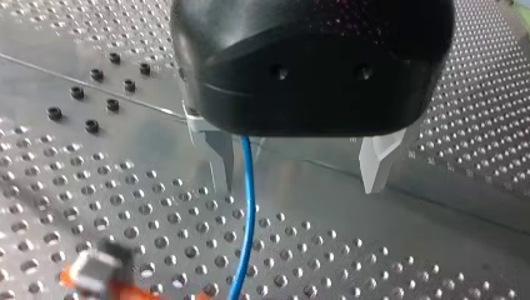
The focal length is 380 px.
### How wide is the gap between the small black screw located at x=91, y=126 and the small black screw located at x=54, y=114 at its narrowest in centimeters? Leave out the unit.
2

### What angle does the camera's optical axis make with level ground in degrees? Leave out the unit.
43

